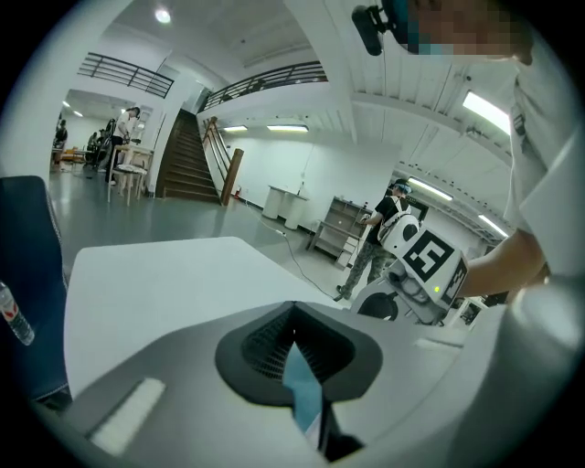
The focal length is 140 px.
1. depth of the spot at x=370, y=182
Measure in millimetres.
I'd estimate 2618 mm.
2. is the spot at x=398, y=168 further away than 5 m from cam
no
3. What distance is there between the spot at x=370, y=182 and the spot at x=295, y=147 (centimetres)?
The distance is about 208.4 cm.
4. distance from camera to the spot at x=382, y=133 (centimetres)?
212.9 cm from the camera.
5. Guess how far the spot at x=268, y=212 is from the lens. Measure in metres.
The spot at x=268, y=212 sits about 3.330 m away.
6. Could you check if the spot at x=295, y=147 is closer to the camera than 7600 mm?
yes
